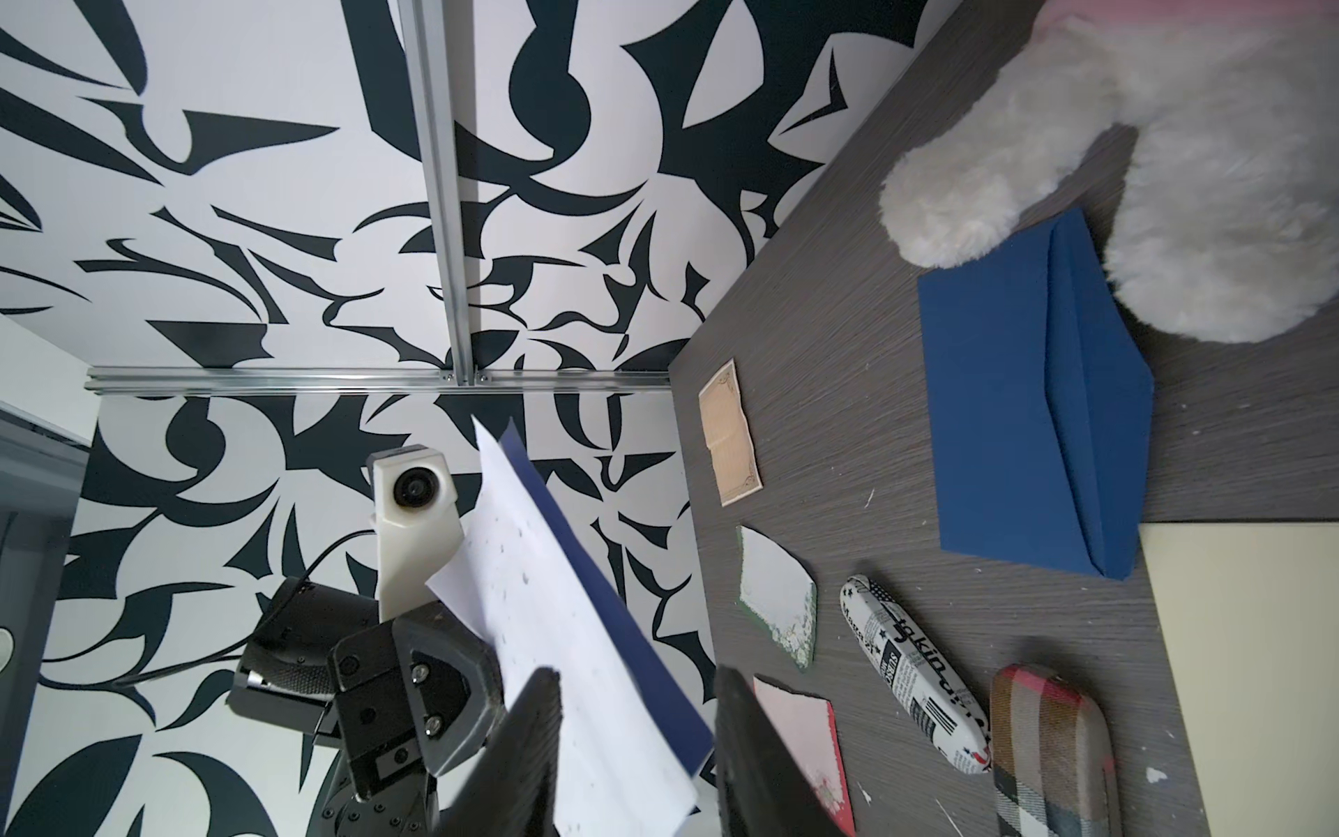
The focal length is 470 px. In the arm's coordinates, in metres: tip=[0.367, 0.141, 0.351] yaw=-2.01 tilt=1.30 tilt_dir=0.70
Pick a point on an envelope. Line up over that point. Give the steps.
Envelope: pixel (1039, 379)
Spot straight below the gripper: right of the picture
Error right in the picture ≈ -0.142 m
Error up in the picture ≈ 0.070 m
Picture right, in the arm's axes = (cos(yaw), sin(yaw)) = (cos(-2.01), sin(-2.01)) = (-0.425, -0.905)
Picture up, in the arm's axes = (-sin(yaw), cos(yaw)) = (0.905, -0.425)
Move = error right × picture right + error up × picture up = -0.142 × (-0.425, -0.905) + 0.070 × (0.905, -0.425) = (0.124, 0.099) m
New position = tip + move = (0.367, 0.141) + (0.124, 0.099) = (0.491, 0.240) m
Distance to move = √(0.124² + 0.099²) = 0.159 m
Already lined up (within 0.02 m)? 0.159 ≥ 0.02, so no
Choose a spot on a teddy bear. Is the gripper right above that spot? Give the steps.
Teddy bear: pixel (1188, 94)
Spot straight below the gripper: right of the picture
Error right in the picture ≈ -0.044 m
Error up in the picture ≈ 0.180 m
Picture right, in the arm's axes = (cos(yaw), sin(yaw)) = (cos(-2.01), sin(-2.01)) = (-0.425, -0.905)
Picture up, in the arm's axes = (-sin(yaw), cos(yaw)) = (0.905, -0.425)
Move = error right × picture right + error up × picture up = -0.044 × (-0.425, -0.905) + 0.180 × (0.905, -0.425) = (0.182, -0.037) m
New position = tip + move = (0.367, 0.141) + (0.182, -0.037) = (0.549, 0.104) m
Distance to move = √(0.182² + (-0.037)²) = 0.186 m
Lined up (within 0.02 m)? 0.186 ≥ 0.02, so no
